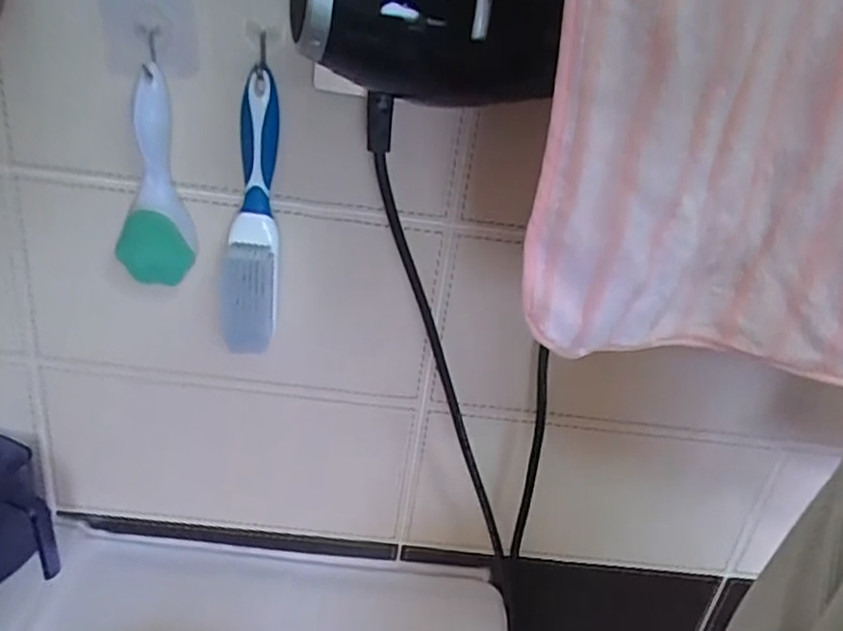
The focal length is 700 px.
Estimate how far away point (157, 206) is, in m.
0.434
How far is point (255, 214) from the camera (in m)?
0.437
